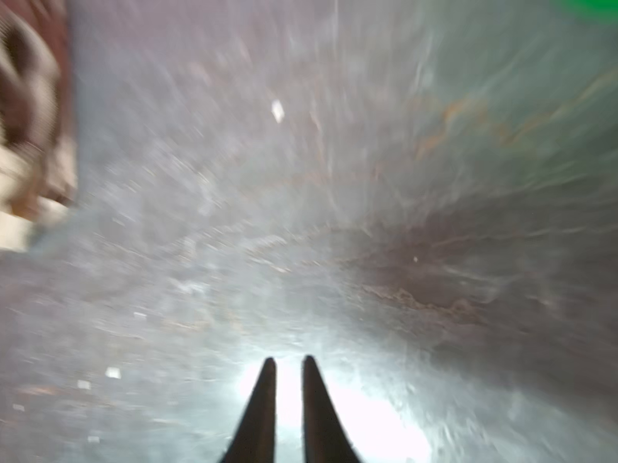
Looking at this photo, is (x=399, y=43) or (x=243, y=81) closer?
(x=399, y=43)

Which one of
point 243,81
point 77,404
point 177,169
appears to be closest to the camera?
point 243,81

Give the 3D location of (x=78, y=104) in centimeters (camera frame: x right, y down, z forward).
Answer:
(-24.7, -12.7, 25.3)

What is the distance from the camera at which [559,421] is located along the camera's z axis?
4.31 inches

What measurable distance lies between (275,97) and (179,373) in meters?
0.191

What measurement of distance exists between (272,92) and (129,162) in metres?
0.148

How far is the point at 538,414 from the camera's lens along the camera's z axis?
112mm

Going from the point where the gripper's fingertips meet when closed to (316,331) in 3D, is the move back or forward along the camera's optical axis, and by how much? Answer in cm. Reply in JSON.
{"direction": "forward", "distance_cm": 5.1}

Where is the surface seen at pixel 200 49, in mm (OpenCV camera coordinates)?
(-83, -130, 189)

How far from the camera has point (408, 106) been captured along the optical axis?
13.3 centimetres

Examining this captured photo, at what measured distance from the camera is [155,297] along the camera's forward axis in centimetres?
19.4

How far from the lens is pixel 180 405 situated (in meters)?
0.180

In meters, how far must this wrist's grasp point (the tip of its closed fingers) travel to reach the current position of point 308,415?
0.028

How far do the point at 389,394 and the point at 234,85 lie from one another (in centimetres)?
19.6

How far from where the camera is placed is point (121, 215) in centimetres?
21.5

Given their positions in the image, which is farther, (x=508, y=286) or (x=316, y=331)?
(x=316, y=331)

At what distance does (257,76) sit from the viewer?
0.168 m

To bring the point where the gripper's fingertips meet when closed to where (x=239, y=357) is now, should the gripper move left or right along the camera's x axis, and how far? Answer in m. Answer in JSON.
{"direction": "left", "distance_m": 0.034}

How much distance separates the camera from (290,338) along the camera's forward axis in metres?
0.151

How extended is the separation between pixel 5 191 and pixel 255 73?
0.269 m

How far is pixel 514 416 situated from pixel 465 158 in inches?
3.98

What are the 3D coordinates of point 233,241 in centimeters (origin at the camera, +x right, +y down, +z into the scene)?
(-5.1, 0.6, 16.9)

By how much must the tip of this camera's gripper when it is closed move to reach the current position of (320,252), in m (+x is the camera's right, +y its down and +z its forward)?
(0.016, -0.038, 0.052)

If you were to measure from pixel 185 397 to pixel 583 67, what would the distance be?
266 mm

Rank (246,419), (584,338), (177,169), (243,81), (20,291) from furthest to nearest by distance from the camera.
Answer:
(20,291) > (177,169) > (243,81) > (584,338) > (246,419)

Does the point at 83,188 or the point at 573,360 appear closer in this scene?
the point at 573,360

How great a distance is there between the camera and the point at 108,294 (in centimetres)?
21.7
